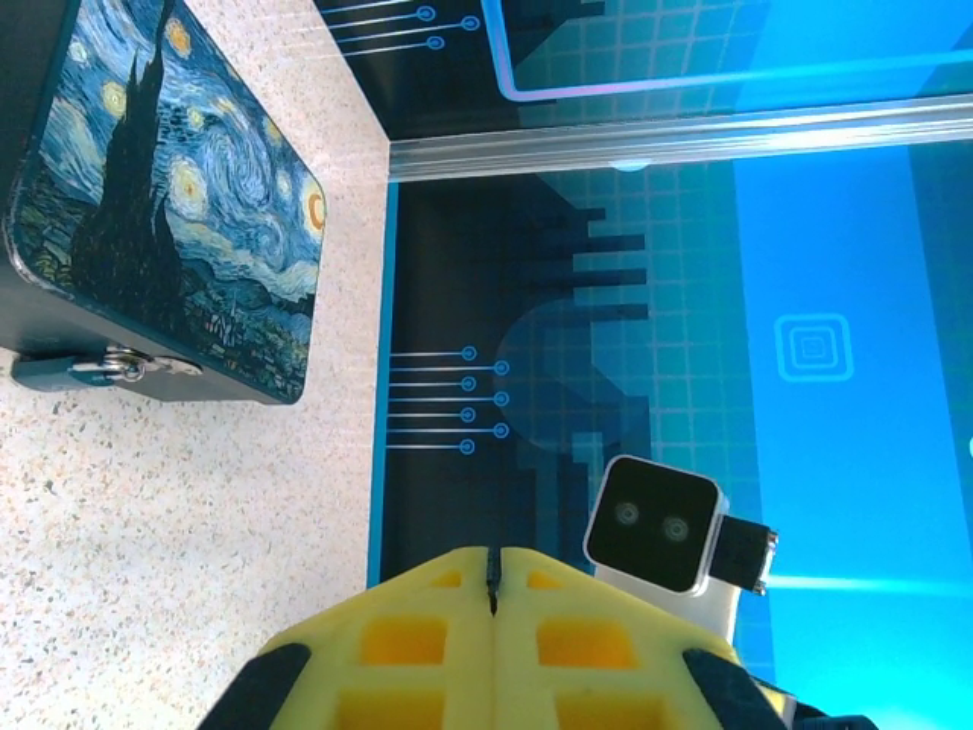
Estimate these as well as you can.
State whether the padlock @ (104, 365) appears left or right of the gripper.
Left, that's it.
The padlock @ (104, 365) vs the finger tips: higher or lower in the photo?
In the photo, the padlock @ (104, 365) appears higher than the finger tips.
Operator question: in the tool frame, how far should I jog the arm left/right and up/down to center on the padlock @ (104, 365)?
You'd move 15.2 cm left and 3.1 cm down.
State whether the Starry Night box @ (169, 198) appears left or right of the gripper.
Left, that's it.
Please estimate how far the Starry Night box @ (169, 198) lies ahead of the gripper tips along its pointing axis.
Approx. 14.6 cm.
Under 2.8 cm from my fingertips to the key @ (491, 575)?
yes
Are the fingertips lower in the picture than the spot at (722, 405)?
Yes.
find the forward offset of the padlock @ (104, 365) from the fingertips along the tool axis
Around 13.2 cm forward.
